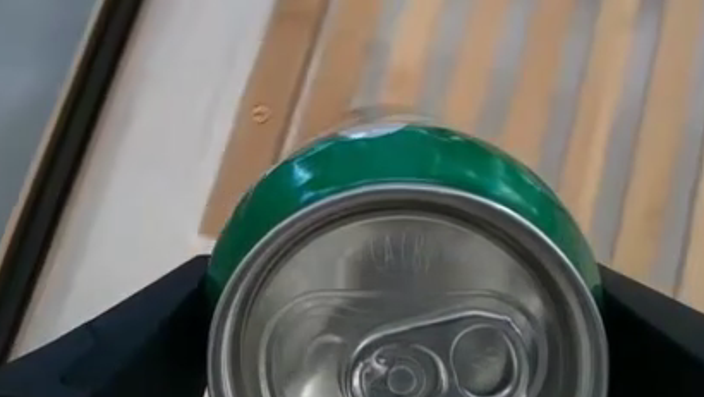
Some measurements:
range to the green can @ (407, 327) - 0.083 m
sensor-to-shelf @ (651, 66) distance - 0.248 m
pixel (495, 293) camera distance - 0.082 m
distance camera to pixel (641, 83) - 0.254 m
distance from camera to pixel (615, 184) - 0.245 m
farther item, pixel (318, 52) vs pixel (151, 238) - Pixel (151, 238)
